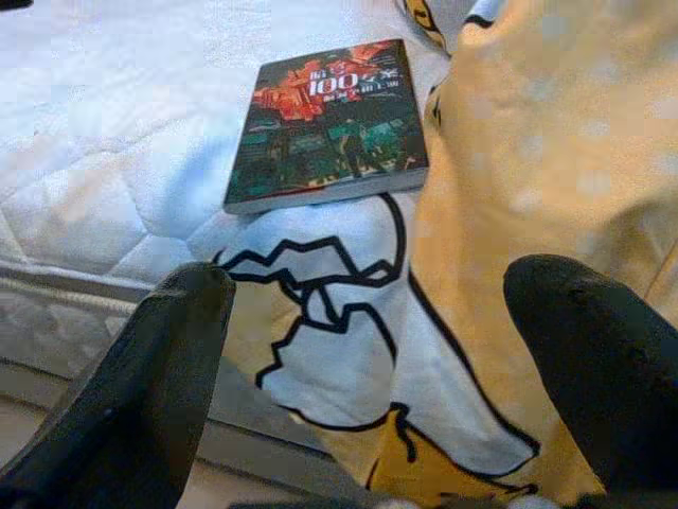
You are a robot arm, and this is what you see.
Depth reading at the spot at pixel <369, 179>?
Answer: Roughly 275mm
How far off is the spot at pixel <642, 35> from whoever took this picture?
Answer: Roughly 182mm
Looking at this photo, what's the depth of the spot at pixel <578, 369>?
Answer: Roughly 79mm
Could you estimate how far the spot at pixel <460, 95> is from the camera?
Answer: Roughly 213mm
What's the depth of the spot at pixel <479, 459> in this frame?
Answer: Roughly 240mm
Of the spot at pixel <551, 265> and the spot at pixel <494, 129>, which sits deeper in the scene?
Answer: The spot at pixel <494, 129>
